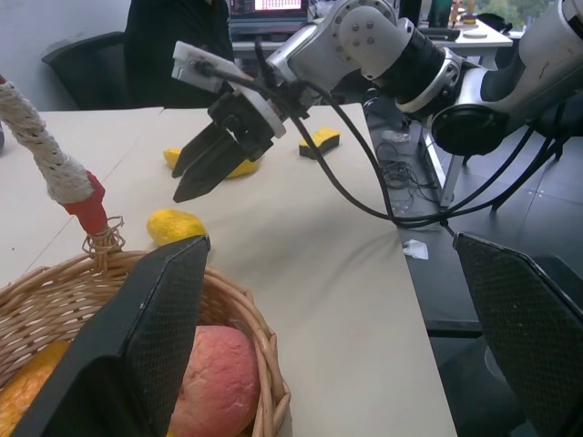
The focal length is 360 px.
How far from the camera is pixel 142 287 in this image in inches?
2.66

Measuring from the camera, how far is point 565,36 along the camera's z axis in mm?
254

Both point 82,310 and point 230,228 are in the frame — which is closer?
point 82,310

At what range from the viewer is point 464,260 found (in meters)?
0.099

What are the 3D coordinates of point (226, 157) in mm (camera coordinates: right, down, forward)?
(-55, -54, 306)

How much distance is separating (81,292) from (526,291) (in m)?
0.260

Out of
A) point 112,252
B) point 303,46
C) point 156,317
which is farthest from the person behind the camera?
point 303,46

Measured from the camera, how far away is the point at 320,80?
12.23 inches

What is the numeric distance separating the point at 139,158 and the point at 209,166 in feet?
1.049

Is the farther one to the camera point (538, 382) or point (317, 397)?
point (317, 397)

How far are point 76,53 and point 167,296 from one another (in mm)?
1067

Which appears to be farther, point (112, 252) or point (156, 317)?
point (112, 252)

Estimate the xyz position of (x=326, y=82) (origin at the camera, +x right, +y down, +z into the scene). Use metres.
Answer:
(0.031, -0.121, 0.314)

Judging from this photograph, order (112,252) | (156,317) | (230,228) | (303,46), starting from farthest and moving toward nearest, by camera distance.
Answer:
(230,228)
(303,46)
(112,252)
(156,317)

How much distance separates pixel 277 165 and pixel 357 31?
275 mm

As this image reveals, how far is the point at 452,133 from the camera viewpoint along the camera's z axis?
12.81 inches

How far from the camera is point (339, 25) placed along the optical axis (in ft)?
0.925

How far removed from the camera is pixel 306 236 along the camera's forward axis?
0.403 metres

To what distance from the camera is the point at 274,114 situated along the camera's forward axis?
0.984ft

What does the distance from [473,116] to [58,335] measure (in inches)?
14.39

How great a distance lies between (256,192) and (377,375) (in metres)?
0.279

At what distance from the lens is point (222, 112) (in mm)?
289

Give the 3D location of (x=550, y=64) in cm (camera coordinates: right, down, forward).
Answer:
(19.7, -11.9, 26.9)
